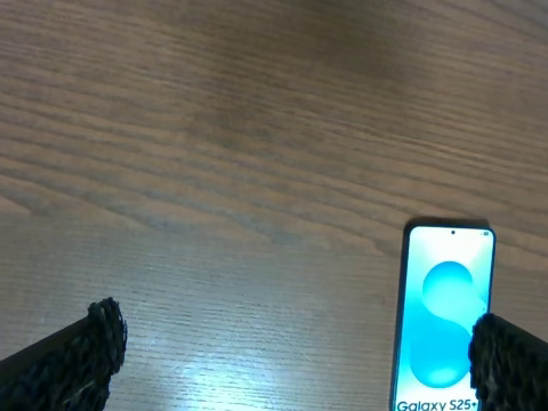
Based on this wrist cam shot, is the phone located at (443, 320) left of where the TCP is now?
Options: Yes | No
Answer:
No
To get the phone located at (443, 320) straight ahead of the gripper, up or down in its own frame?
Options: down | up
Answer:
down
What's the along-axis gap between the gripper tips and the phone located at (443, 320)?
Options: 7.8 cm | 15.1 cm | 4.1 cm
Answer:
15.1 cm
